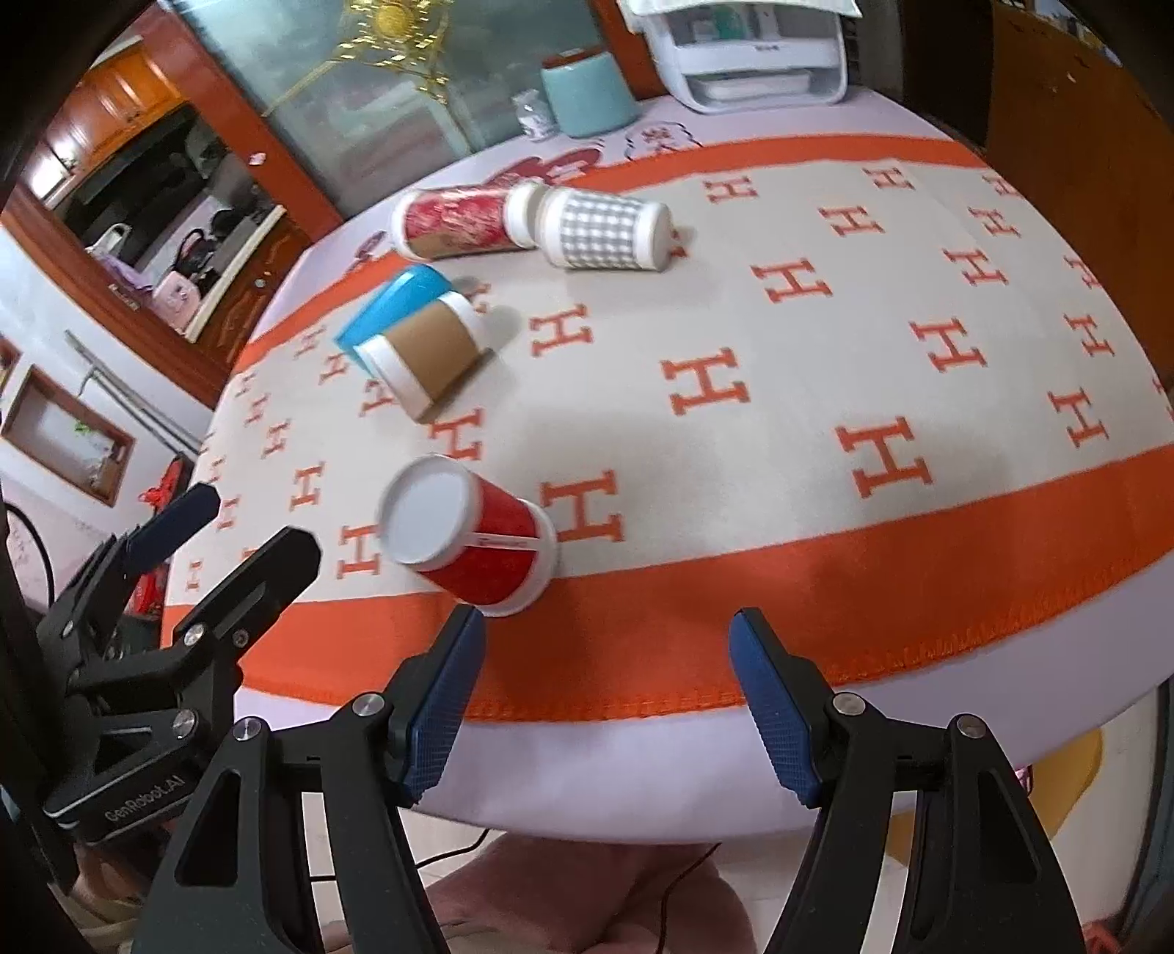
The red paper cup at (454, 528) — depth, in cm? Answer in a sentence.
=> The range from the camera to the red paper cup at (454, 528) is 17.5 cm.
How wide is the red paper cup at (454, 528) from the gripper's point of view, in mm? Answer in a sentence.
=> The width across the red paper cup at (454, 528) works out to 53 mm.
